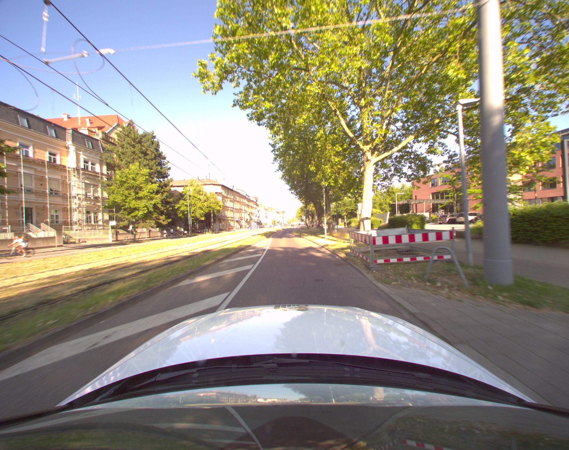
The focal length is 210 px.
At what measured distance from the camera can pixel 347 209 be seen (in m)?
67.2

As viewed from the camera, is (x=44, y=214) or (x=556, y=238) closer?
(x=556, y=238)

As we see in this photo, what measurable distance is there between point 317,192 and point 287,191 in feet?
20.6

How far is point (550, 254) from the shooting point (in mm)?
6883

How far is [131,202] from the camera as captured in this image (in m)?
28.5

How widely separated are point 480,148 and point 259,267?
273 inches

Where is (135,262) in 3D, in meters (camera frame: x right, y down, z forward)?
(-7.34, 1.81, 10.22)

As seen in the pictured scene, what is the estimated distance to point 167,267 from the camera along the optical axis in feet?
27.5

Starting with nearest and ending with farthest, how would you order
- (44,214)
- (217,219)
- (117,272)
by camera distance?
(117,272)
(44,214)
(217,219)

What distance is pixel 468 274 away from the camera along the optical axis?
5.02m

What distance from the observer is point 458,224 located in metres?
32.8

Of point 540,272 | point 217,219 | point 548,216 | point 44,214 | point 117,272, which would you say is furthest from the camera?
point 217,219

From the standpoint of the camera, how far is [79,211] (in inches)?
1345

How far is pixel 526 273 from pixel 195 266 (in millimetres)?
9606

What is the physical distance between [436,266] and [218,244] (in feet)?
55.3

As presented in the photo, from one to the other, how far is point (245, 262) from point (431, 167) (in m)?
14.7

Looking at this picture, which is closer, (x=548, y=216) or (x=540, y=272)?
(x=540, y=272)

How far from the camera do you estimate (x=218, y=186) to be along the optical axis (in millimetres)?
73179

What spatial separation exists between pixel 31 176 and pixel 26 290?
118 ft

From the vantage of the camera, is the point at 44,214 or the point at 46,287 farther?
the point at 44,214

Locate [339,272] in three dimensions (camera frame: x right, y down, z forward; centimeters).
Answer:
(161, 153, 677)

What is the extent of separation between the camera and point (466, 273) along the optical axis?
5144mm

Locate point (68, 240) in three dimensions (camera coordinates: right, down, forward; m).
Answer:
(-30.29, 2.20, 29.34)
